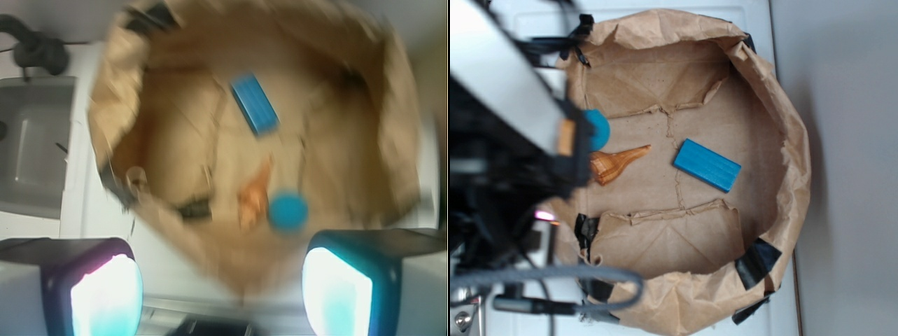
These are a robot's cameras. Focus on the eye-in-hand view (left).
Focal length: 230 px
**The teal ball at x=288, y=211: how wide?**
3.7 cm

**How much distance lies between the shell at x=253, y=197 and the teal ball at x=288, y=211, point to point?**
3.7 cm

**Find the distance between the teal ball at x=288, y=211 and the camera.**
22.6 cm

